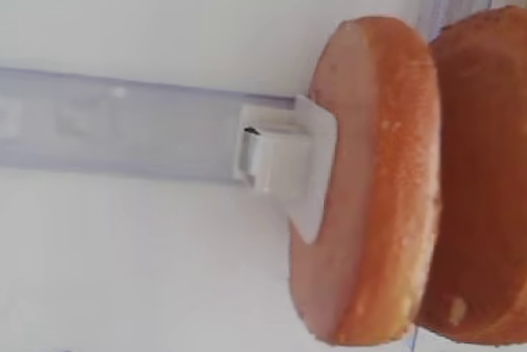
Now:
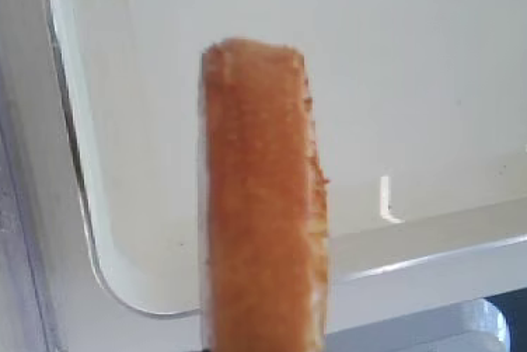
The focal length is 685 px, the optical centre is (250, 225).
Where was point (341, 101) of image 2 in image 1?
out of view
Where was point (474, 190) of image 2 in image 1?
out of view
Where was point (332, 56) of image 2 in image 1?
out of view
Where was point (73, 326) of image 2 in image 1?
hidden
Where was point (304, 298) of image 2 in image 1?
moved
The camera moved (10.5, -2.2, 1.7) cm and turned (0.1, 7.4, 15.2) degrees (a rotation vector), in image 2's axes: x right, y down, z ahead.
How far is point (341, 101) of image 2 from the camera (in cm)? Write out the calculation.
Same point in image 1: out of view, so can't triangulate
Depth by eye ≈ 27.9 cm
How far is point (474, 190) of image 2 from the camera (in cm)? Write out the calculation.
Same point in image 1: out of view, so can't triangulate
Depth by eye ≈ 31.0 cm
